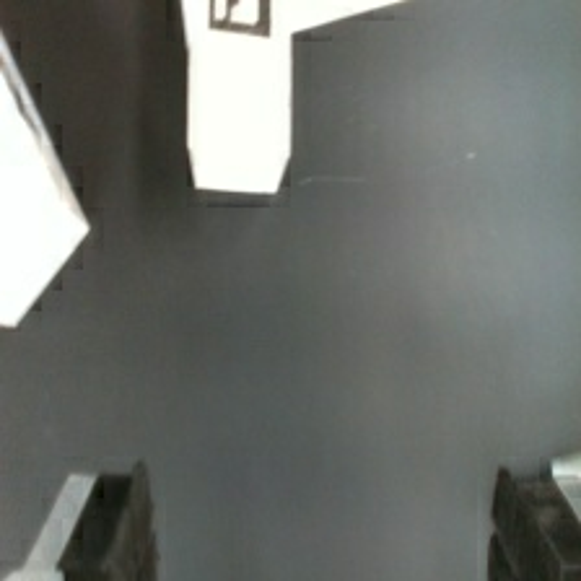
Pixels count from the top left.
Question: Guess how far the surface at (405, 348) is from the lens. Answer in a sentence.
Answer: The estimated depth of the surface at (405, 348) from the camera is 0.160 m.

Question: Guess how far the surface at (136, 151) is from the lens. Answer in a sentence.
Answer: The estimated depth of the surface at (136, 151) from the camera is 0.148 m.

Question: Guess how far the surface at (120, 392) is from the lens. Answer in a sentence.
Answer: The estimated depth of the surface at (120, 392) from the camera is 0.143 m.

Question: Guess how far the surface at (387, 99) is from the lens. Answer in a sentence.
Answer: The estimated depth of the surface at (387, 99) from the camera is 0.164 m.

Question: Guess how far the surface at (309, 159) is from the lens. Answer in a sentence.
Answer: The estimated depth of the surface at (309, 159) from the camera is 0.158 m.

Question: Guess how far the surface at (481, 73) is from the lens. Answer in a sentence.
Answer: The estimated depth of the surface at (481, 73) from the camera is 0.171 m.

